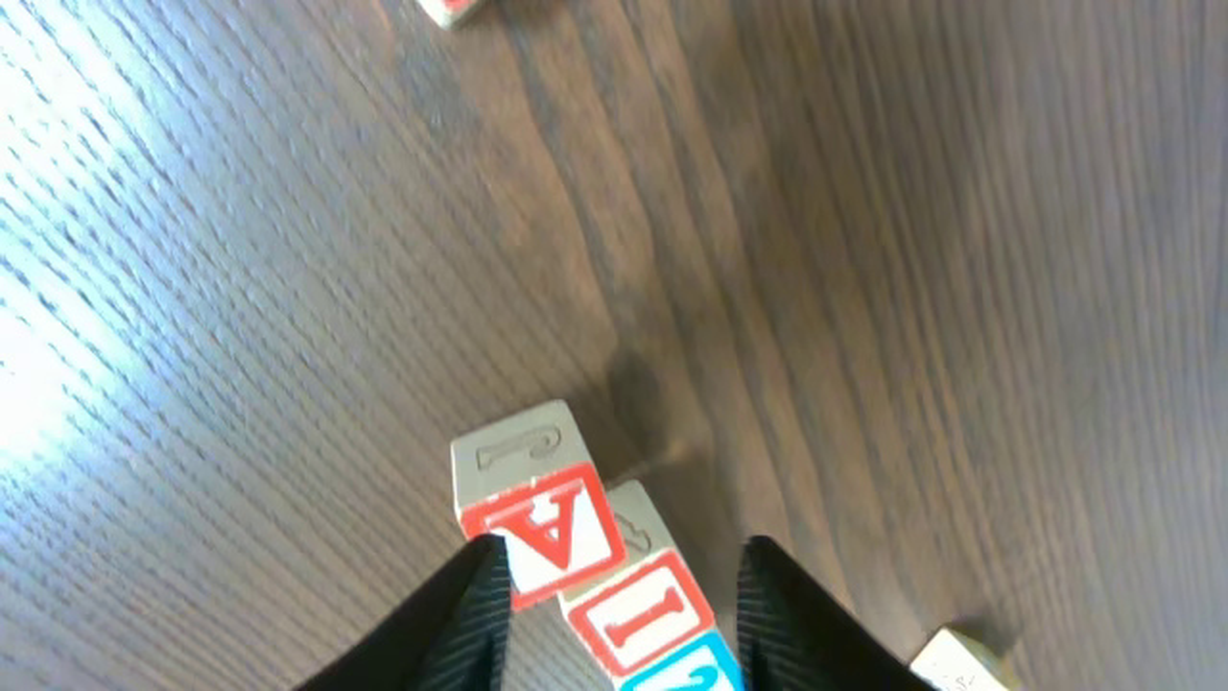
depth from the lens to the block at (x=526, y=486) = 12.9 centimeters.
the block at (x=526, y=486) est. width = 2.9 centimeters.
